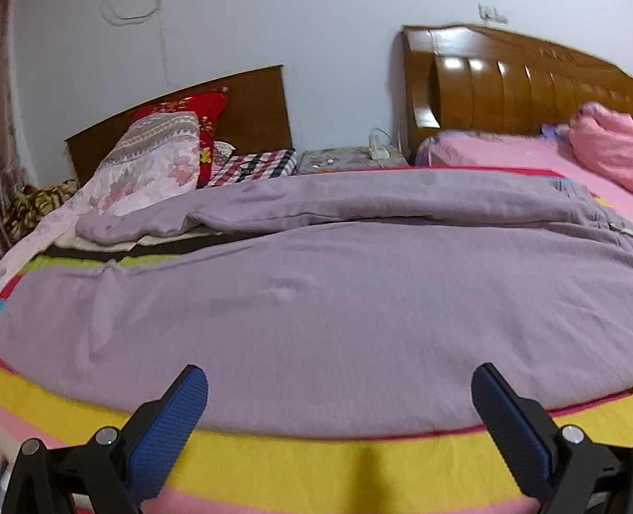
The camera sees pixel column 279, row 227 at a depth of 39.7 centimeters.
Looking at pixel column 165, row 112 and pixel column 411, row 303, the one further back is pixel column 165, row 112.
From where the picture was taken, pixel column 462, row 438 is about 14.5 centimeters away.
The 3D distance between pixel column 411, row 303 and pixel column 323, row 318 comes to 6.9 centimeters.
